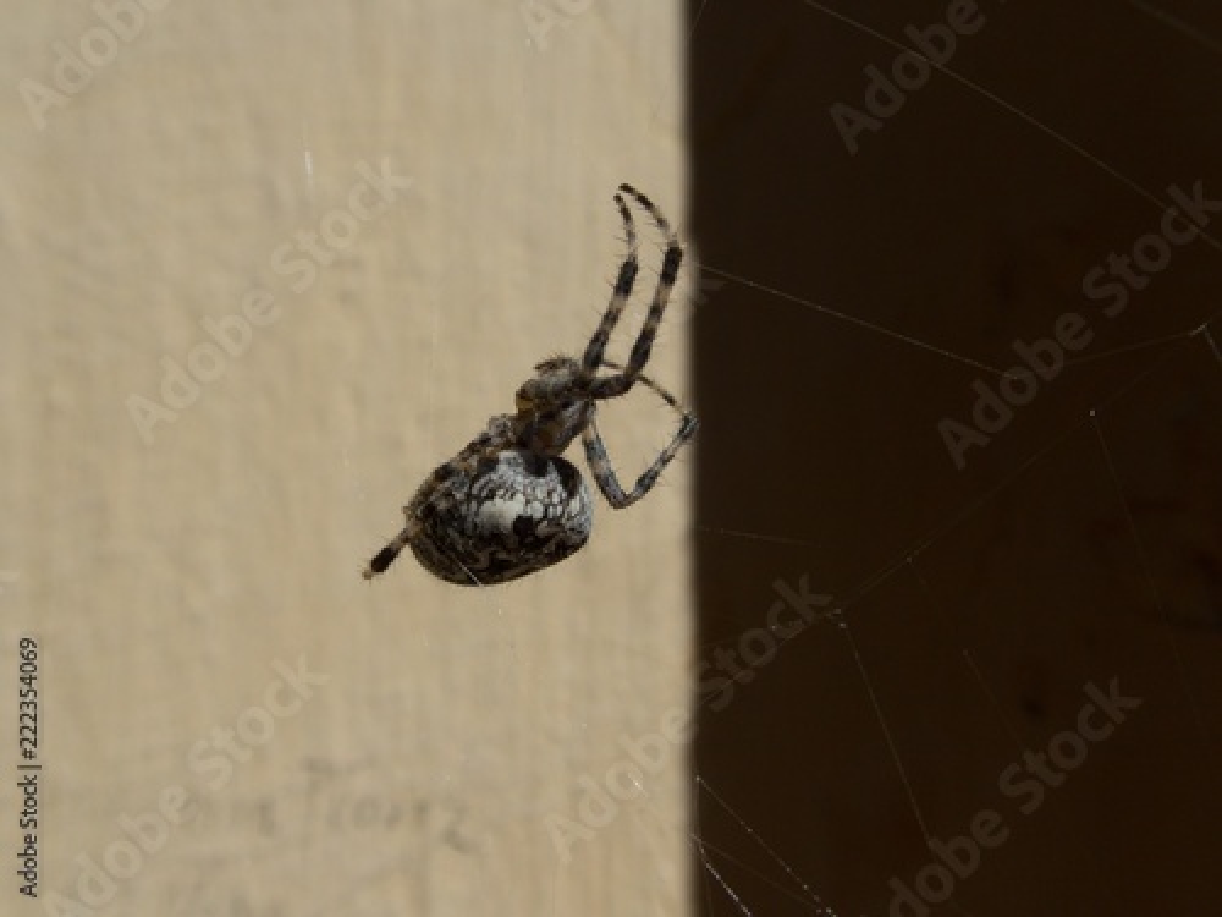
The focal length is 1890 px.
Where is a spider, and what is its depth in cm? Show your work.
Position in the image: (526, 448)
Edges: (448, 580), (683, 253)
Size in the image = sqrt((683 - 448)**2 + (580 - 253)**2) = 403 px
Real size ~ 2.5 cm
Depth = focal length * real size / size in the image = 1890 * 2.5 / 403 = 11.7 cm
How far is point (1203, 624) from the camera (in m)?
0.12
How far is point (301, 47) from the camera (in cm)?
13.3
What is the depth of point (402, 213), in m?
0.14
